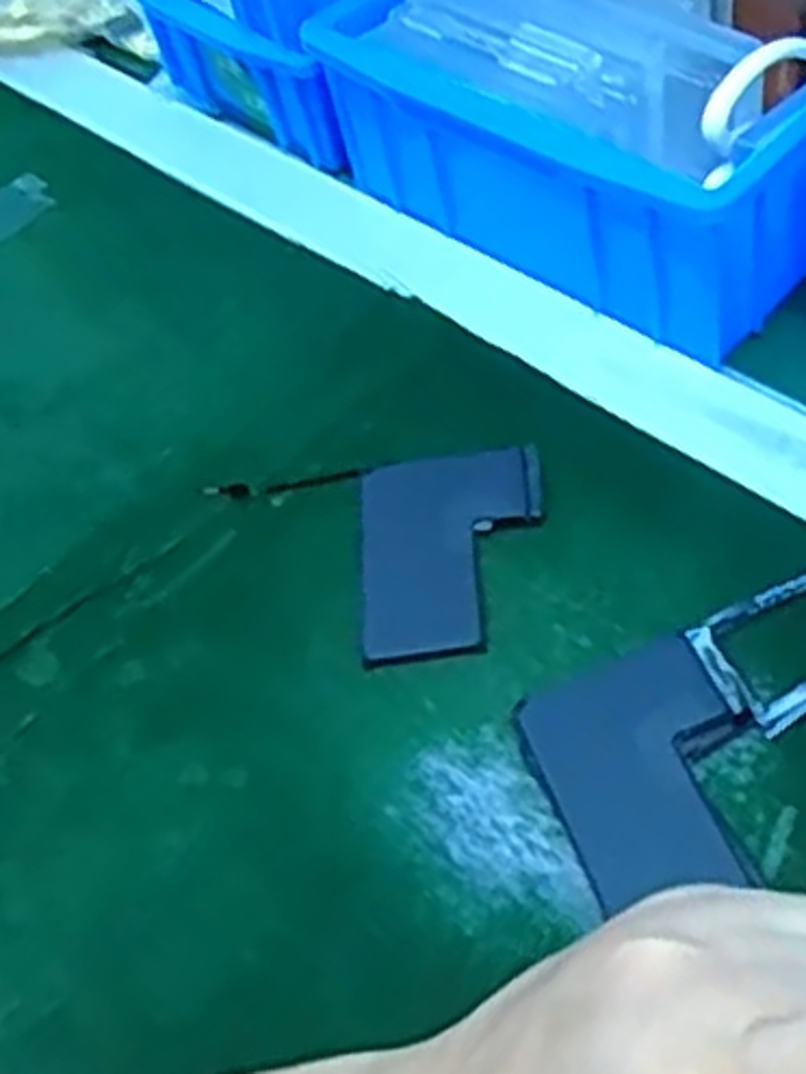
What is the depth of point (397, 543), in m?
0.424
